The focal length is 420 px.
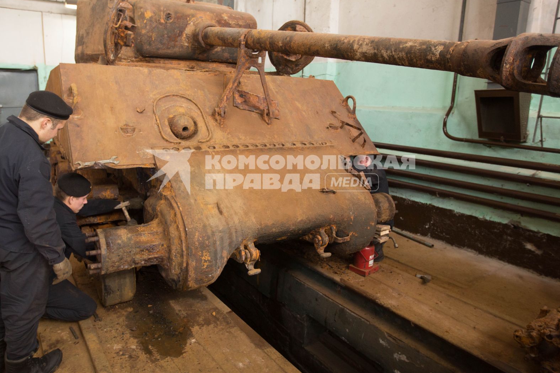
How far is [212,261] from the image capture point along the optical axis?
237cm

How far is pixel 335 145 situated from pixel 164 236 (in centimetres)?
167

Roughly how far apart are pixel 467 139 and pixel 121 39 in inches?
141

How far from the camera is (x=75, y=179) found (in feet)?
8.53

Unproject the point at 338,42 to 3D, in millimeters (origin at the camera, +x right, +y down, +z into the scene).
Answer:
(297, -737, 2108)

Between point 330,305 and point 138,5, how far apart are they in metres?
2.82

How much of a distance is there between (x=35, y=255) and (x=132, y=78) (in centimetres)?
134

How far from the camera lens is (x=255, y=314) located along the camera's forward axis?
4161 mm

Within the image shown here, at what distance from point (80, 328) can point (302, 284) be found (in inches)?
65.2

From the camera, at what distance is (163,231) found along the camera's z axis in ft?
7.94

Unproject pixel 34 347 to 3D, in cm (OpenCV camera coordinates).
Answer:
(-139, 91, 240)

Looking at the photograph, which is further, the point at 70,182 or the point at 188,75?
the point at 188,75

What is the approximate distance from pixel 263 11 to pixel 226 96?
5669mm

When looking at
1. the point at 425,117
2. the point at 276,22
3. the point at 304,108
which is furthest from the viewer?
the point at 276,22

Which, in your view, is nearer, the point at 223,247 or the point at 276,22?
the point at 223,247

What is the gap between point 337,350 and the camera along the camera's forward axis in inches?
140

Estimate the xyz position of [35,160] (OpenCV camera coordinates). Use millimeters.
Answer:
(-1248, -136, 2129)

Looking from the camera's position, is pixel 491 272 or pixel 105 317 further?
pixel 491 272

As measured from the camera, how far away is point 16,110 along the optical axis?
868 cm

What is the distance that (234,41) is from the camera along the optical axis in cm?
280

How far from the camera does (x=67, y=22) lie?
886cm

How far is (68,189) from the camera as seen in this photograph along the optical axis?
2.56 metres

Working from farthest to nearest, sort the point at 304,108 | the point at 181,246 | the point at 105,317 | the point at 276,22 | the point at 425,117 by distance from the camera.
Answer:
the point at 276,22 > the point at 425,117 > the point at 304,108 > the point at 105,317 > the point at 181,246
